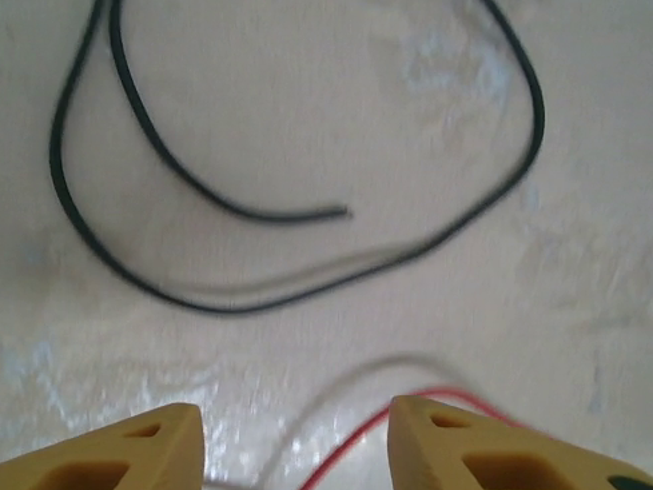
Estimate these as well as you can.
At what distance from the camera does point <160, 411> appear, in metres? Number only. 0.085
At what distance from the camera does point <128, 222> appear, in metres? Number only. 0.147
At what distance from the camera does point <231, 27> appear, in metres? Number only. 0.153
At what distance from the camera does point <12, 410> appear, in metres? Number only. 0.140
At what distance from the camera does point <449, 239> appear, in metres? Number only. 0.183
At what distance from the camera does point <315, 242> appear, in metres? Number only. 0.167
